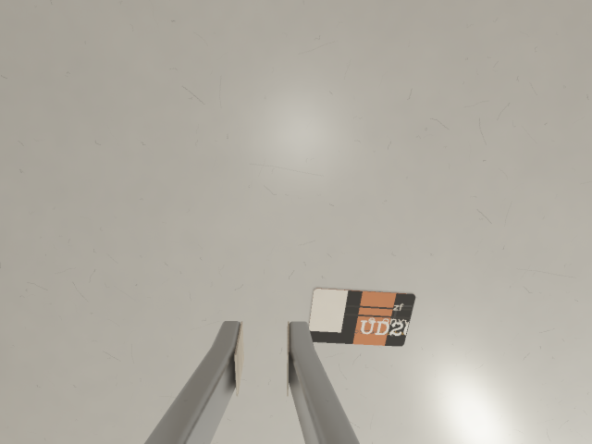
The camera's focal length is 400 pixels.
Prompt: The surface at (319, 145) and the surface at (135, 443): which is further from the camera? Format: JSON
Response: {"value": "surface at (135, 443)"}

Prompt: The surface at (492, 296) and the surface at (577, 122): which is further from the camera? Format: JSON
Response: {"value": "surface at (492, 296)"}

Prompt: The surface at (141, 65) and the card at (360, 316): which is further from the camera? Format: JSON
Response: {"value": "card at (360, 316)"}

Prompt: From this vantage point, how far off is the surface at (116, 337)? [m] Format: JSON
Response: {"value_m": 0.336}

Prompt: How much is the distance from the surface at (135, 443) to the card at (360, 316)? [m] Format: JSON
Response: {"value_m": 0.252}

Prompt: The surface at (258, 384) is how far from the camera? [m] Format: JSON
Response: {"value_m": 0.362}

